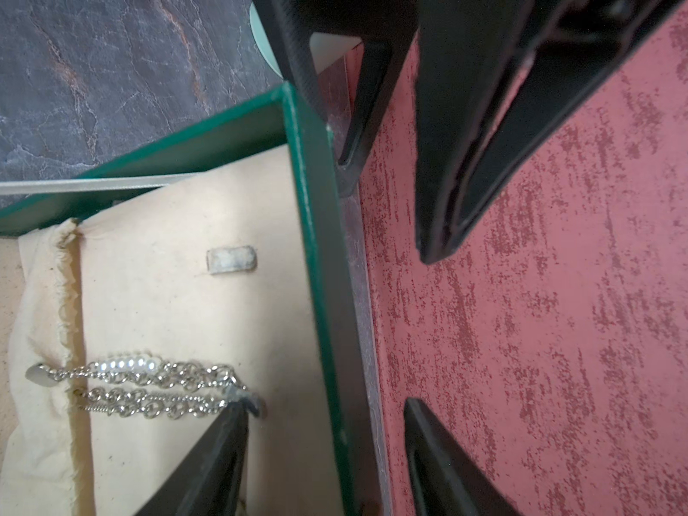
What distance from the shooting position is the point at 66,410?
111mm

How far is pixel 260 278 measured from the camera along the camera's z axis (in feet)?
0.306

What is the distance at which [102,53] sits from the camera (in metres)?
0.207

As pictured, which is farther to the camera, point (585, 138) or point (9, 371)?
point (585, 138)

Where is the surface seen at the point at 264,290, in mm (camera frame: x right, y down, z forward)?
(-26, 10, 93)

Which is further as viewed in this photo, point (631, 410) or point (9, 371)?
point (631, 410)

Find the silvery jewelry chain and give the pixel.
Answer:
(155, 384)

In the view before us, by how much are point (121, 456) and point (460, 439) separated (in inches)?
16.19

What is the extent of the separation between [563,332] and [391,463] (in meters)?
0.307

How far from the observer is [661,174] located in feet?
0.940

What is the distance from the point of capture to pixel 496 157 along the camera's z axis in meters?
0.088

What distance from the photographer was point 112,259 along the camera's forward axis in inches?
4.52

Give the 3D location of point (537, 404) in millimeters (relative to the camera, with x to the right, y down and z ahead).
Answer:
(219, 155, 351)

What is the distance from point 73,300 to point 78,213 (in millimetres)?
36

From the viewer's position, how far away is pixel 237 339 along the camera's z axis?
0.316 ft

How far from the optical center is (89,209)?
116 mm

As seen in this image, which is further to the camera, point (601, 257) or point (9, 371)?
point (601, 257)

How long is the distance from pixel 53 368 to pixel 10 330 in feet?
0.141
